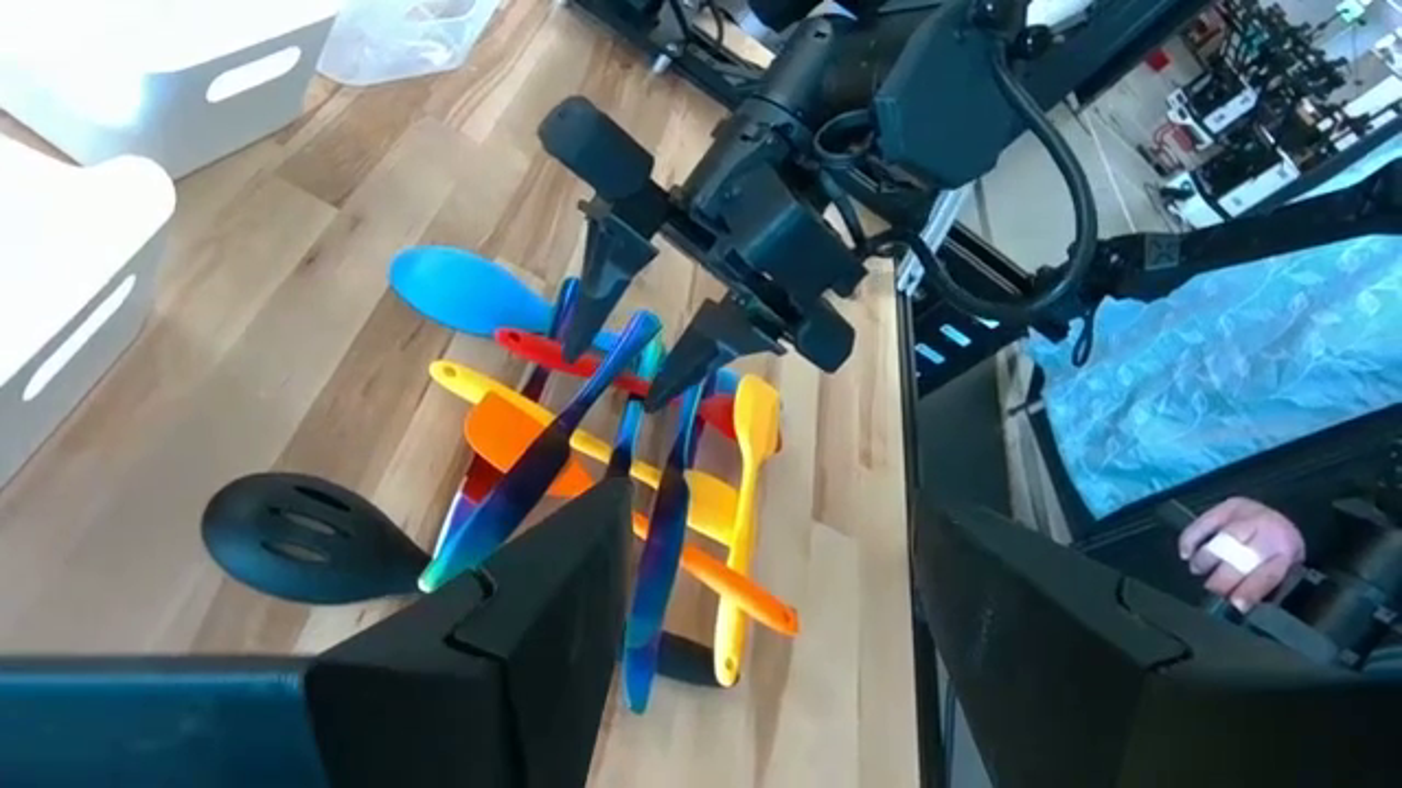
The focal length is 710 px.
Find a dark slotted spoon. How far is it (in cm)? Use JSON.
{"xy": [296, 532], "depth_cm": 30.0}
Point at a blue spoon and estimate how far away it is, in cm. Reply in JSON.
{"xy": [450, 283], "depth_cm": 41.6}
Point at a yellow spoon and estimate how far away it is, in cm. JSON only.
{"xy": [752, 430], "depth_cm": 43.2}
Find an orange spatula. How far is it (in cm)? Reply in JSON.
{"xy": [526, 434], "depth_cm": 36.6}
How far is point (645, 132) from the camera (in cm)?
61.9
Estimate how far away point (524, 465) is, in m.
0.350
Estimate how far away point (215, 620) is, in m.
0.280
